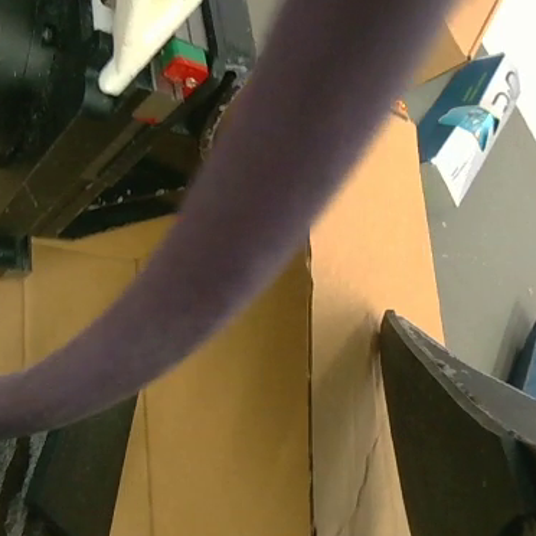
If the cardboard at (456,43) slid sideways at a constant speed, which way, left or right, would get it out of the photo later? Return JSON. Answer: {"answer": "left"}
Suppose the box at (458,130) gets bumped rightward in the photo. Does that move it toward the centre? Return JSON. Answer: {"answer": "no"}
